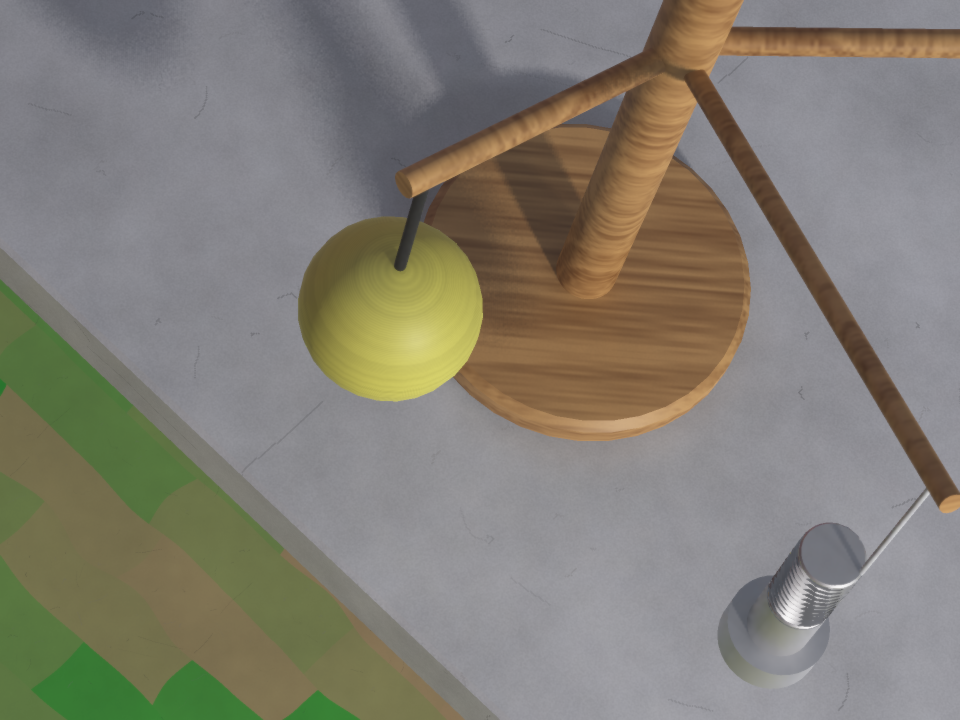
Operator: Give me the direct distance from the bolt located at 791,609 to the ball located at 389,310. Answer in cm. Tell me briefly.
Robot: Best guess: 14.9 centimeters.
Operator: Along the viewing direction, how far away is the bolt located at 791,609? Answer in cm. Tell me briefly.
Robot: 83.4 centimeters.
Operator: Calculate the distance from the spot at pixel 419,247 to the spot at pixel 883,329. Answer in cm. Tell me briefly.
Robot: Close to 21.8 centimeters.
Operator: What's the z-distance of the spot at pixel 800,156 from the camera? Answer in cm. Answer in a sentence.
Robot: It's roughly 105.2 centimeters from the lens.
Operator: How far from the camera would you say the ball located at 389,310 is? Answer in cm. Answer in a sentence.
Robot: I'd say 87.4 centimeters.
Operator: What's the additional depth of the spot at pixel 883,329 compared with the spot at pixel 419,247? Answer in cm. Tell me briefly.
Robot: Around 14.7 centimeters deeper.
